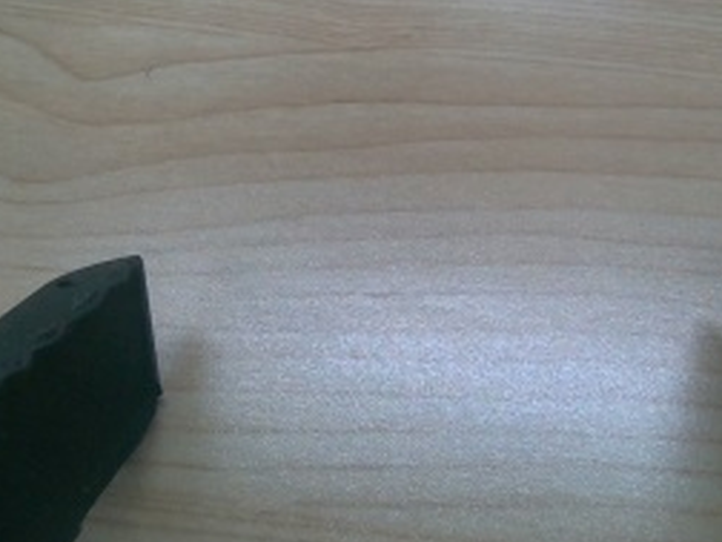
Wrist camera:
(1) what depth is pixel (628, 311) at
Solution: 10.2 cm
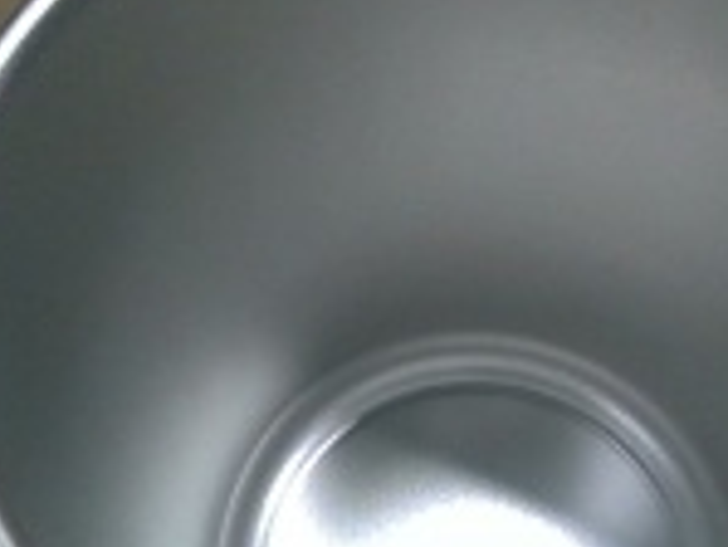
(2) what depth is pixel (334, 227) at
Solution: 10.3 cm
